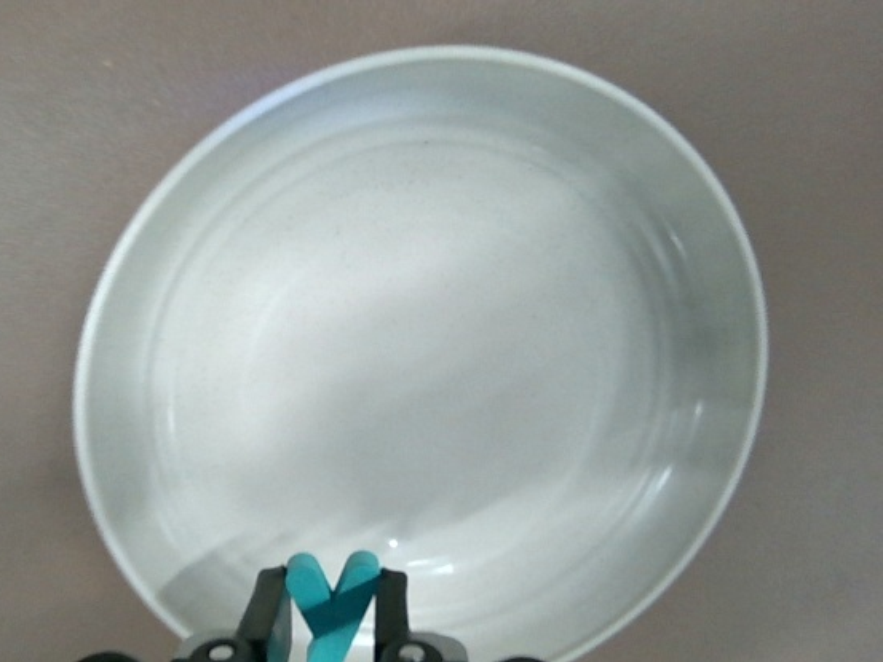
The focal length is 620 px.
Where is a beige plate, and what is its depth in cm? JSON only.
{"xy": [101, 369], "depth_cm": 15.8}
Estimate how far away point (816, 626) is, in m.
0.26
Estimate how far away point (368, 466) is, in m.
0.20
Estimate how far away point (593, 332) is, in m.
0.20
